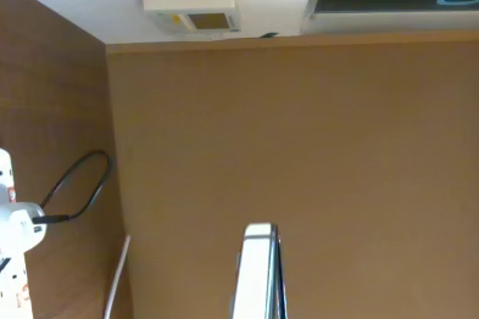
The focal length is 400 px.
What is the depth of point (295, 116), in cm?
75.6
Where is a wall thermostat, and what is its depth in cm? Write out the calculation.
Location: (183, 15)
Opposite edges: (150, 15), (238, 15)
Size in pixels = 238 - 150 = 88 px
Physical size: about 12.4 cm
Distance from the camera = focal length * physical size / size in pixels = 400 * 12.4 / 88 = 56.4 cm
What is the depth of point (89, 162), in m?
0.654
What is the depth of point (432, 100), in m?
0.755
